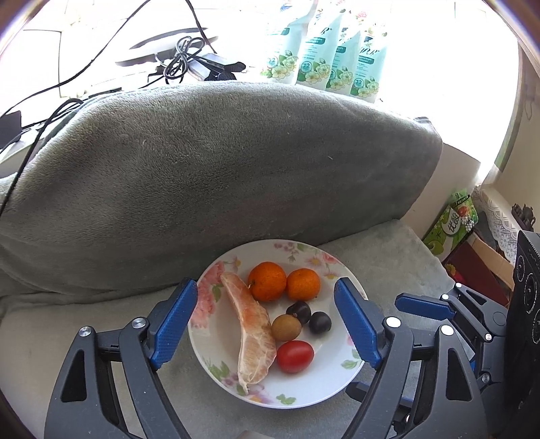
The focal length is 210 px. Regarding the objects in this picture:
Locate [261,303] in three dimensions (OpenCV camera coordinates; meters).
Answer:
(-0.005, 0.082, 0.205)

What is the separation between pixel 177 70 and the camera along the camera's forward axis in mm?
157

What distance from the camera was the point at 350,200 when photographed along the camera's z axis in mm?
240

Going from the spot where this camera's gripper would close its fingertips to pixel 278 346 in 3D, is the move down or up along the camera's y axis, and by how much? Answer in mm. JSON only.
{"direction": "down", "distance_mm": 75}

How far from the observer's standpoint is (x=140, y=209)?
123mm

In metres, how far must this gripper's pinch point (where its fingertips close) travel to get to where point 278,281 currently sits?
0.07

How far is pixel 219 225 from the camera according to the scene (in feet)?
0.60

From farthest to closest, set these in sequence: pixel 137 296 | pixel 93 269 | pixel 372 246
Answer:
1. pixel 372 246
2. pixel 137 296
3. pixel 93 269

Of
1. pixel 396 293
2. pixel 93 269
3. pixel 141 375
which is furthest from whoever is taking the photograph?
pixel 396 293

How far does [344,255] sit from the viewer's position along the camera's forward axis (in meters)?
0.27

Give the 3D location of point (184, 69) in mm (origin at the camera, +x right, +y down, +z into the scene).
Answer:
(-83, -158, 155)

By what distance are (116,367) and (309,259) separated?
0.811 feet

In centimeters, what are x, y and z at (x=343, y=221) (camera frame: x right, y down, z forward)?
(10.6, -0.4, 27.0)

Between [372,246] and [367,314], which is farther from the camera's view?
[372,246]

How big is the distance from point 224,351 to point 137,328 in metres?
0.11

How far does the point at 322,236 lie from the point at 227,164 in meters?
0.18

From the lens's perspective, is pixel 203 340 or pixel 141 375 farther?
pixel 203 340

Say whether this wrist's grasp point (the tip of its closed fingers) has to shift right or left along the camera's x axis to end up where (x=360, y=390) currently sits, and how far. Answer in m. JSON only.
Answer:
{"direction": "right", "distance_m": 0.054}

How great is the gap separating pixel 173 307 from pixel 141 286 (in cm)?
14.4

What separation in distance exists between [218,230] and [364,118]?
17.6cm

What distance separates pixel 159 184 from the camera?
0.12m

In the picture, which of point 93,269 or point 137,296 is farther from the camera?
point 137,296

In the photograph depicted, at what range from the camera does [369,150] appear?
0.19 meters

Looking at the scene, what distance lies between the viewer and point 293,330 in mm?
161

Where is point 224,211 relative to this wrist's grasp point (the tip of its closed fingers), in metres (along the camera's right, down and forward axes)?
(-0.035, -0.046, 0.041)

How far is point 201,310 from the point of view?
0.563 feet

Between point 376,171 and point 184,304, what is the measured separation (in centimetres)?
23.9
